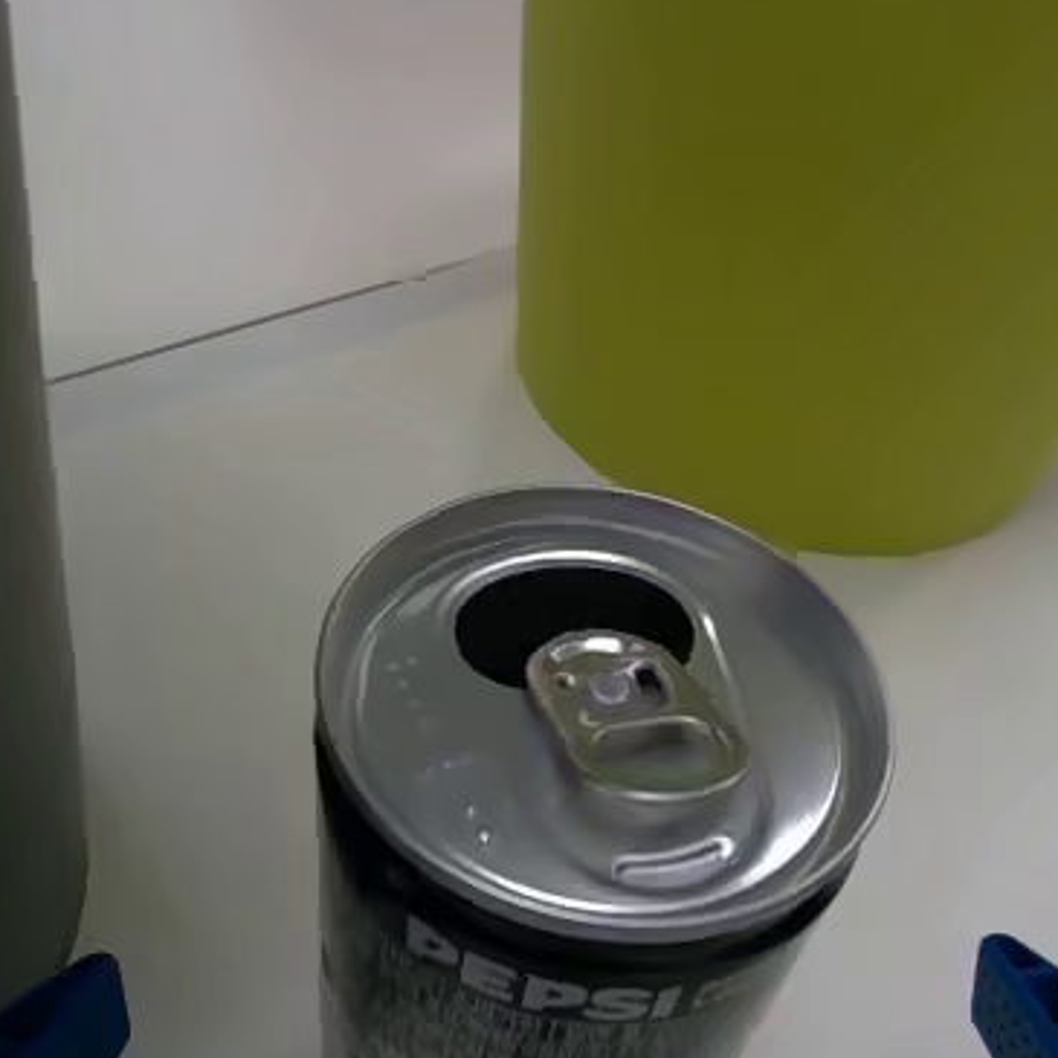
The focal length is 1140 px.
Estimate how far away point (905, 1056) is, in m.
0.19
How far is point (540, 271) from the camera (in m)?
0.28
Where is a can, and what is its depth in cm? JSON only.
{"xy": [598, 885], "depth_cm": 9.0}
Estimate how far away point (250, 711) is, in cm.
22.5
